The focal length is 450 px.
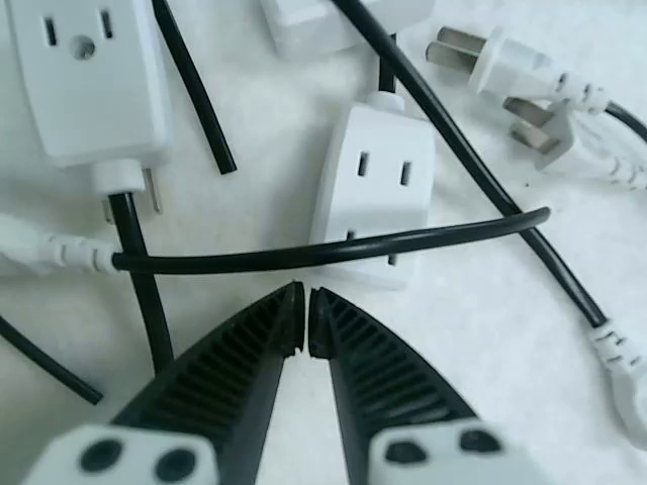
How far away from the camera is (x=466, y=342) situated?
5.71 inches

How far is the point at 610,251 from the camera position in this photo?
0.155 metres

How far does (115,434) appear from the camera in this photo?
73 mm

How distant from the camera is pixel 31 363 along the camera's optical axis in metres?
0.127

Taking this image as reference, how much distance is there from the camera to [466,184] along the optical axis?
0.490 feet

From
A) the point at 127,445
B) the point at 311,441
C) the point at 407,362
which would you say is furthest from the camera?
the point at 311,441

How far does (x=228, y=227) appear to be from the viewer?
0.449 feet

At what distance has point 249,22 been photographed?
14.3cm

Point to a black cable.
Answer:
[334, 248]

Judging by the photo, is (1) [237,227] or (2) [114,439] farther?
(1) [237,227]

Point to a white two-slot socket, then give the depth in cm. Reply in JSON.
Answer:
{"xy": [373, 187], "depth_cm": 12.6}

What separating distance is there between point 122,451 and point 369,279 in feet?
0.257

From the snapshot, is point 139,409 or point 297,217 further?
point 297,217

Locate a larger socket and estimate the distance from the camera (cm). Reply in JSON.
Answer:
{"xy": [91, 72], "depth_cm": 10.9}

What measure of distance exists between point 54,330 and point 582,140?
167 mm

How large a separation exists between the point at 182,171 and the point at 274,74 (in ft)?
0.137

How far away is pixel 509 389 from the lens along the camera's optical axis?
0.145 metres

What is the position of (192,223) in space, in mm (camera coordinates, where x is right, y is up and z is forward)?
(-42, 6, 136)

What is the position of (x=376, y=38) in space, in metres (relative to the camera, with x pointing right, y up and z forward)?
(0.013, 0.059, 0.132)
